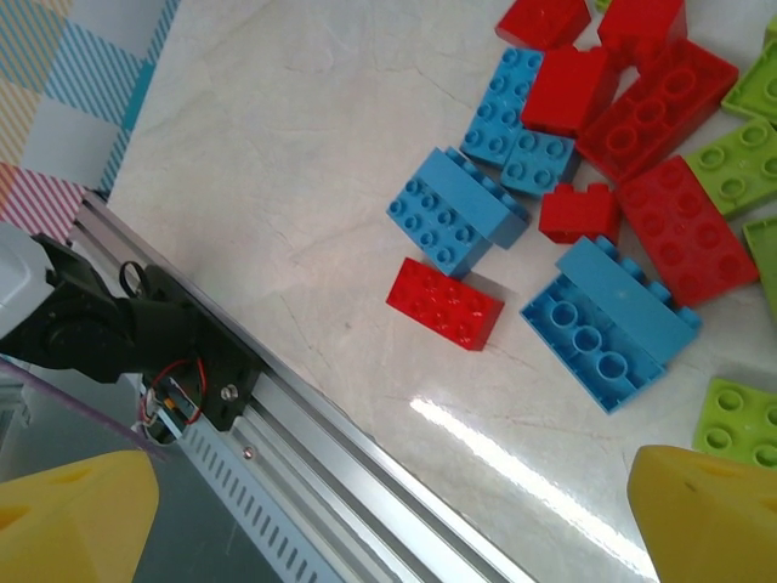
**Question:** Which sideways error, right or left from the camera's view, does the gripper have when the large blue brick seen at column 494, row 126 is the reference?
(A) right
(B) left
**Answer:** B

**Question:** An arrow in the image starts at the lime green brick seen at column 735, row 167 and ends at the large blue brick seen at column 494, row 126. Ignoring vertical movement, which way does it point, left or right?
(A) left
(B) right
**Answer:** A

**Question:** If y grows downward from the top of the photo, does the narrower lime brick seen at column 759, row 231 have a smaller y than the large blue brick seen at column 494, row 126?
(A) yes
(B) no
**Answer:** B

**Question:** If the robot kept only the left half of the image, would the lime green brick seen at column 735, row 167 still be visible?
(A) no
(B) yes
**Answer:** A

